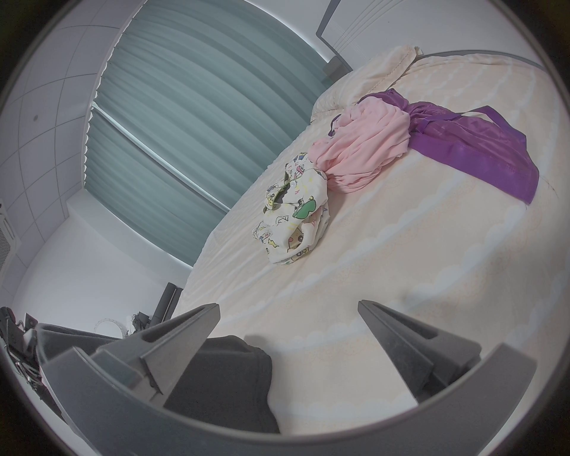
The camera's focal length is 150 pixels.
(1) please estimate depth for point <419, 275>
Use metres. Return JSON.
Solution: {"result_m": 0.106}
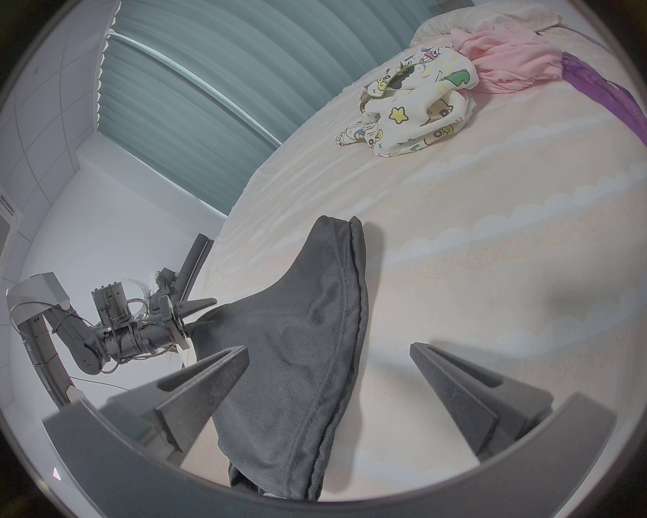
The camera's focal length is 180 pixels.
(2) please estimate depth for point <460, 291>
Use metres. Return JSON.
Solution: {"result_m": 0.095}
